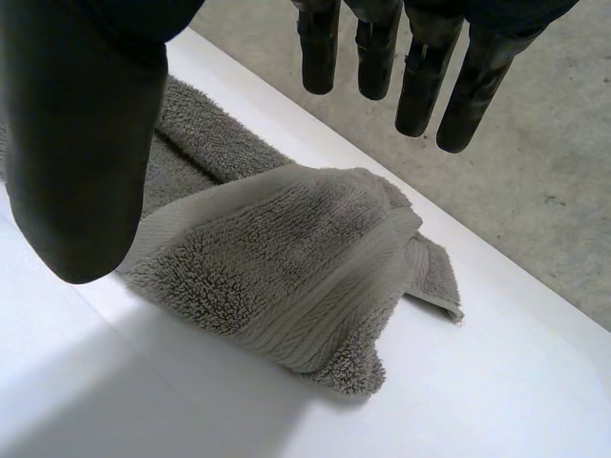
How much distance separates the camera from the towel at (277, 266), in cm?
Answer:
About 19.5 centimeters from the camera.
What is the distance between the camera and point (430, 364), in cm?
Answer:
I'd say 24.9 centimeters.
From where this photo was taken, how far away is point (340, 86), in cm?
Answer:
Maybe 64.0 centimeters.
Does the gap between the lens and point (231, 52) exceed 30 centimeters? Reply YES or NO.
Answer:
YES
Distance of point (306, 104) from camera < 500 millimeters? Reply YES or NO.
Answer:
NO
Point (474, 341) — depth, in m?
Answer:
Looks like 0.304 meters.
